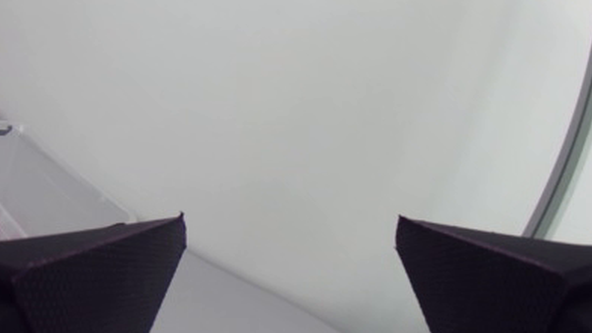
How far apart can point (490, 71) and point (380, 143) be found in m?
0.366

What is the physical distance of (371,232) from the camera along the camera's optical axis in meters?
0.814

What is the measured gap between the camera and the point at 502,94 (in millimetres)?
781

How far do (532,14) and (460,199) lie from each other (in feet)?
1.932

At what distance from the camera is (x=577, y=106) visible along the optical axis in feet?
1.790

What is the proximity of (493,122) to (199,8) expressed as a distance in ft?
2.597

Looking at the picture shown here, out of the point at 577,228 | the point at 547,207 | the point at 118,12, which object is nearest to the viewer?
the point at 547,207

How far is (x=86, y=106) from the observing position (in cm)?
73.0

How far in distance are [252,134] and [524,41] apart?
0.794 metres

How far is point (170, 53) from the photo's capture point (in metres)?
0.725

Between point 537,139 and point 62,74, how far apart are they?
130.8 cm

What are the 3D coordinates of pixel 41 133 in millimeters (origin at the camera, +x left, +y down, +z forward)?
(681, -73, 731)

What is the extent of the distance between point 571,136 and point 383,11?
52.2cm

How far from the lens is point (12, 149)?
409 millimetres

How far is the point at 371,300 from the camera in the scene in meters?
0.842

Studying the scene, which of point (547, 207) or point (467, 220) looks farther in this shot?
point (467, 220)

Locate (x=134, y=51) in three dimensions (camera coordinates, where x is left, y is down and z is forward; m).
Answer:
(0.385, -0.266, 0.719)

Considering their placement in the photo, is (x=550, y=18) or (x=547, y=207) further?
(x=550, y=18)

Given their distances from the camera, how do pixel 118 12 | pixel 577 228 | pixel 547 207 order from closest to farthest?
pixel 547 207
pixel 118 12
pixel 577 228

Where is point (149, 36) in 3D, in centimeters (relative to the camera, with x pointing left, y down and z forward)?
(34.7, -30.1, 71.6)

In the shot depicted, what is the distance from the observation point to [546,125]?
801 millimetres

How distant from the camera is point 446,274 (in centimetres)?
7.3

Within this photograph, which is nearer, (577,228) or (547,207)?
(547,207)
